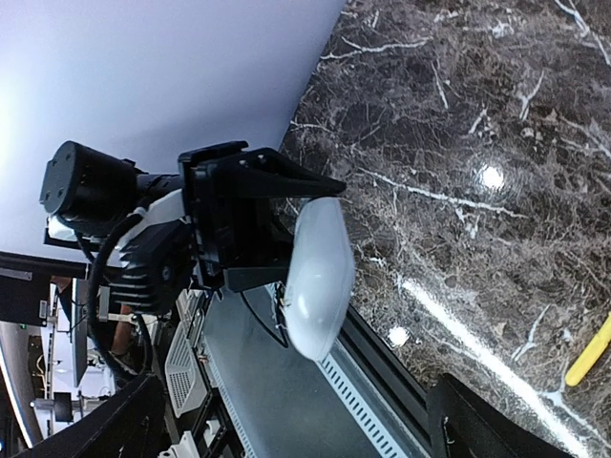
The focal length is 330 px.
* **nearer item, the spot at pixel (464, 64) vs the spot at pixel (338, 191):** the spot at pixel (338, 191)
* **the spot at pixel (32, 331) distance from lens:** 144 in
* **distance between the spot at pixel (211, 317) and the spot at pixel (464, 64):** 34 in
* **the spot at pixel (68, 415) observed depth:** 89 in
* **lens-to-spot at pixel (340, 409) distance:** 18 in
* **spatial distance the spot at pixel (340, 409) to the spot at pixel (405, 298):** 8 in
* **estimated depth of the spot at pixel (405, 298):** 16 in
